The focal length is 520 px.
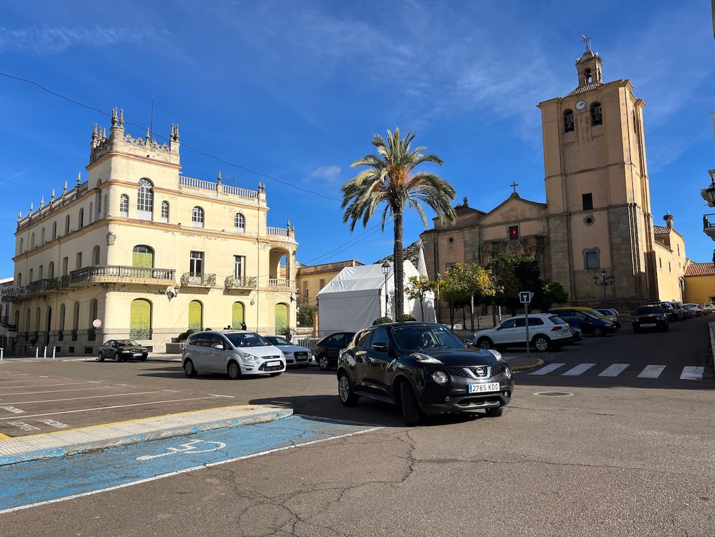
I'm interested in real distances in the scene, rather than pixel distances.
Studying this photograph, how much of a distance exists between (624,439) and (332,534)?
445 centimetres

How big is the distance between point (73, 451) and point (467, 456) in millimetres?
4817

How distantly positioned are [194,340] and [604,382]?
13.6 m

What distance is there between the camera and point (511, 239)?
58.8 metres

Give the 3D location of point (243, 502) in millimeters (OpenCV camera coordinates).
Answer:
(-991, 2036, 4488)

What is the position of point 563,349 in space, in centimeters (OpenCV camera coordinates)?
(897, 351, 2250)

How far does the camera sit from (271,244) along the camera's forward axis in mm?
46656

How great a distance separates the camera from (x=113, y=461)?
20.0 ft

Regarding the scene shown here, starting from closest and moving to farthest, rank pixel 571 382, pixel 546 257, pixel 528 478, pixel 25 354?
pixel 528 478 < pixel 571 382 < pixel 25 354 < pixel 546 257

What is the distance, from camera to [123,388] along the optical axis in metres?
14.8

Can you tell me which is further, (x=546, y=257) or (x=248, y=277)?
(x=546, y=257)

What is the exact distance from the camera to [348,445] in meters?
6.57

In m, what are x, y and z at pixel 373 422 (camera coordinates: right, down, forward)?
(0.26, 2.44, 8.21)

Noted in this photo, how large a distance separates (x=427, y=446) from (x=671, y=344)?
2017 cm

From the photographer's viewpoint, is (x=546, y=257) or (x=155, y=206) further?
(x=546, y=257)

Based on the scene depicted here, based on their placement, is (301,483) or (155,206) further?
(155,206)

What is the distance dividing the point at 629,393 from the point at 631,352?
33.2 feet

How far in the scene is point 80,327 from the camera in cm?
4041

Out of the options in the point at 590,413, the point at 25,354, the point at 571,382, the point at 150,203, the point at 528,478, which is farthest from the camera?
the point at 25,354

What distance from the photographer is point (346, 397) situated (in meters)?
9.80

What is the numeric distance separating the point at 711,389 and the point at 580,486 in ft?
27.3

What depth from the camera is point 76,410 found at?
1029 centimetres

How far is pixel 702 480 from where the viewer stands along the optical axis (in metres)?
4.74
